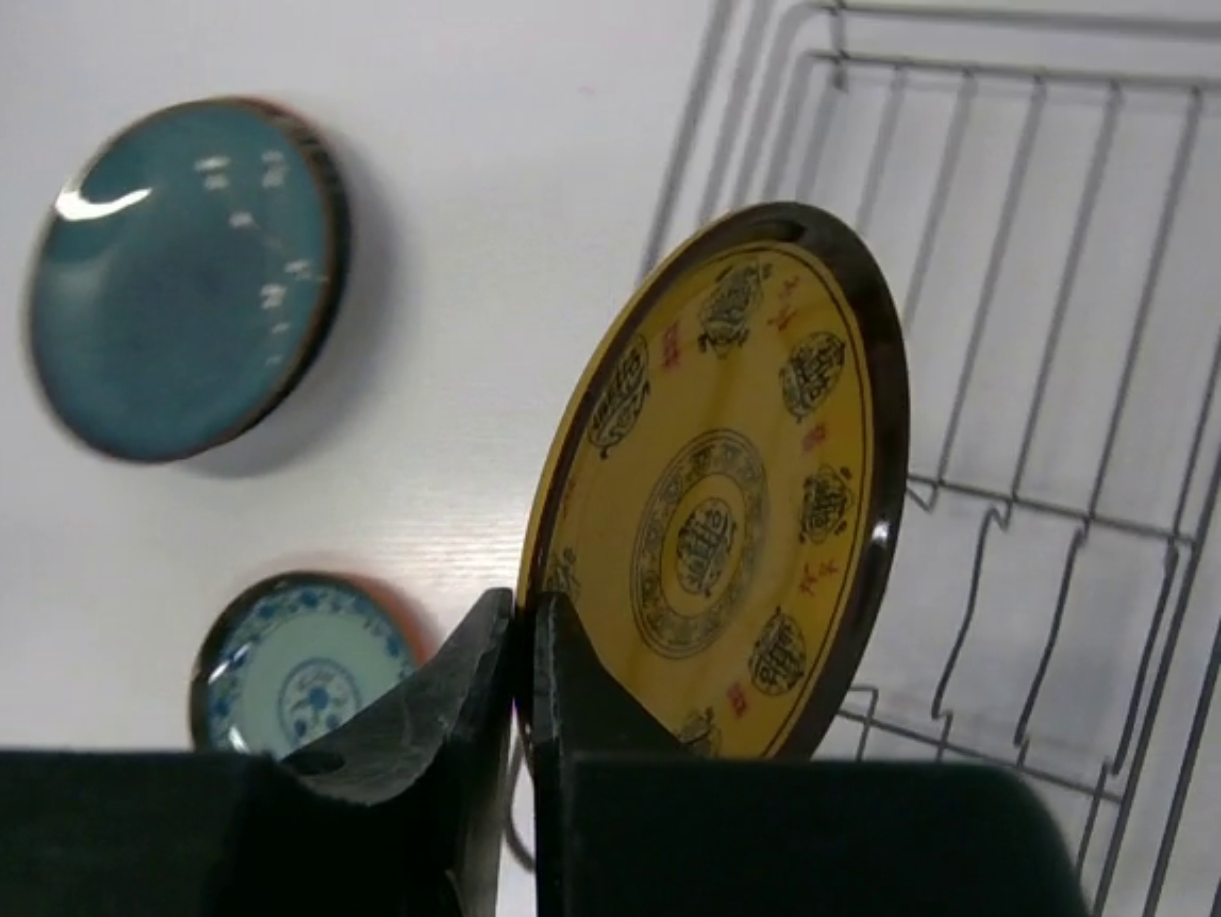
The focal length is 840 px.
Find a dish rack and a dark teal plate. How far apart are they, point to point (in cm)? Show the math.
Dish rack: at (1019, 160), depth ≈ 38.6 cm
Dark teal plate: at (188, 277), depth ≈ 49.2 cm
Difference across the image ≈ 43.6 cm
Depth difference = 49.2 − 38.6 = 10.6 cm
Straight-line distance = √(difference across the image² + depth difference²) = √(43.6² + 10.6²) = 44.9 cm
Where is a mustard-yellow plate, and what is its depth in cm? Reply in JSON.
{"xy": [722, 494], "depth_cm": 19.0}
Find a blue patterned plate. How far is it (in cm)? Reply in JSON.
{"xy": [307, 647], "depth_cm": 46.7}
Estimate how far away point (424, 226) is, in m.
0.483
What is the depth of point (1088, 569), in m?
0.360
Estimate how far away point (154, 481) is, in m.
0.522
